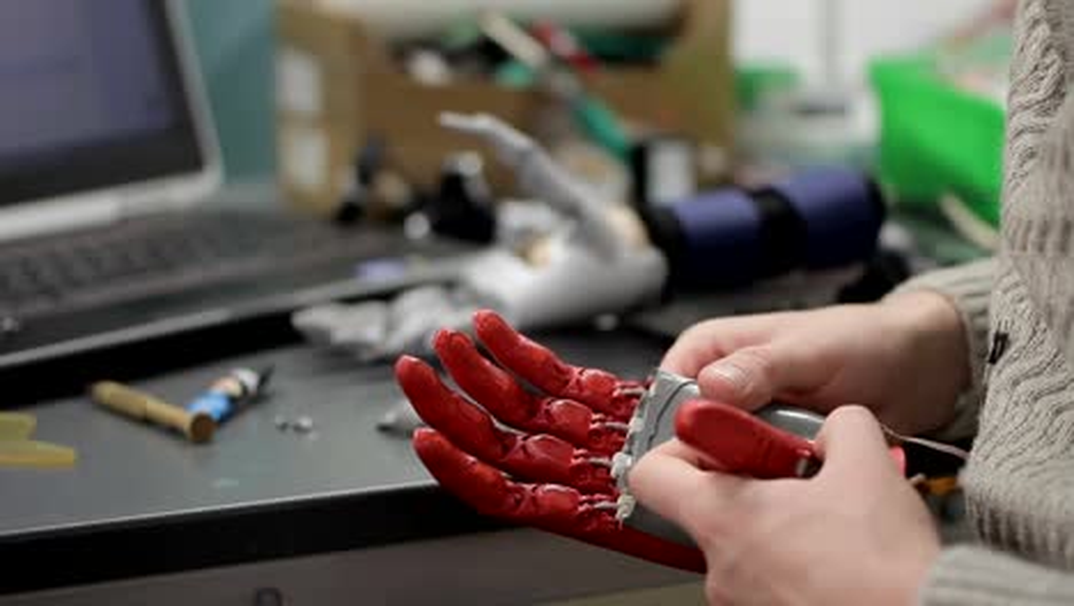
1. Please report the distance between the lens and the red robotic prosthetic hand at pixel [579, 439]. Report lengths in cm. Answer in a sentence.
The camera sees the red robotic prosthetic hand at pixel [579, 439] at a depth of 92.0 centimetres.
